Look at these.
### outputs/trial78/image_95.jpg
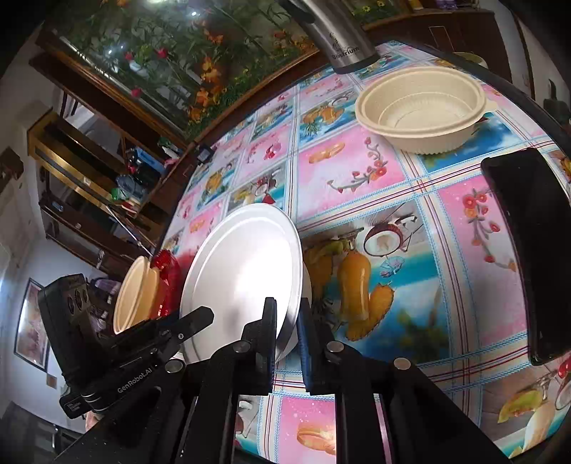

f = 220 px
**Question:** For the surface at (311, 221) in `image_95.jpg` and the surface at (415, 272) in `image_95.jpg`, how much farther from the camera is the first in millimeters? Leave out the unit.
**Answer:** 91

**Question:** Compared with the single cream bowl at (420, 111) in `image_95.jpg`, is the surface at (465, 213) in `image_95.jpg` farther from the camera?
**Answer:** No

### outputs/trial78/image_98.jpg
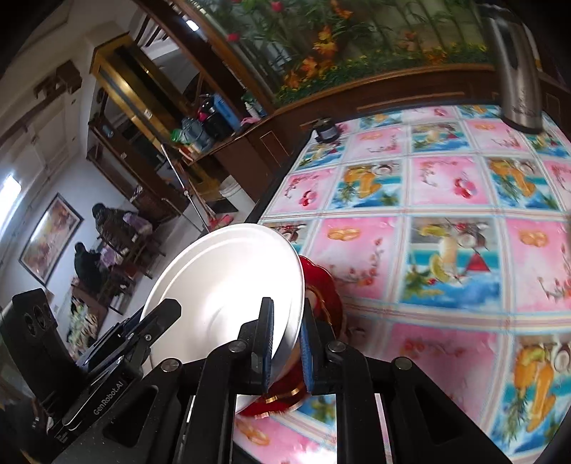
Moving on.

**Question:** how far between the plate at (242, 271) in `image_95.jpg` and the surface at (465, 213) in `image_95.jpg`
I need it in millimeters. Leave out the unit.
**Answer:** 210

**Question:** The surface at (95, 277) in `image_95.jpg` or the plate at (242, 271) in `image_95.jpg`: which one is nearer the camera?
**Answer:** plate at (242, 271) in `image_95.jpg`

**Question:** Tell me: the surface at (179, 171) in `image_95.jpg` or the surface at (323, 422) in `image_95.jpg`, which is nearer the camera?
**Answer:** surface at (323, 422) in `image_95.jpg`

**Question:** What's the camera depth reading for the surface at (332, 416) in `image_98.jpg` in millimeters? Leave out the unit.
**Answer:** 169

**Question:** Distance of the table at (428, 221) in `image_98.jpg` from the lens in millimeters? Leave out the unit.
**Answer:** 244

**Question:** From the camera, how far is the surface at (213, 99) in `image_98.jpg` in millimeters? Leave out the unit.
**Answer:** 1361

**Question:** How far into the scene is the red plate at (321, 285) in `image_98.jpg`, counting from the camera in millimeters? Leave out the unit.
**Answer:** 234

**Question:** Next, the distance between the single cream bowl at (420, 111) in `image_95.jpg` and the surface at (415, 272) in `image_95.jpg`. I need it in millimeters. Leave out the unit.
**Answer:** 204

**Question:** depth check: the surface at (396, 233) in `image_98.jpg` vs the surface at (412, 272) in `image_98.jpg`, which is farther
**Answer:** surface at (396, 233) in `image_98.jpg`

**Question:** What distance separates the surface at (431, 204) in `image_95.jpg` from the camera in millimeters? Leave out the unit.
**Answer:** 145

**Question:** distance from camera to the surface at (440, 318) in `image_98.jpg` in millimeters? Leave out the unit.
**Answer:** 173

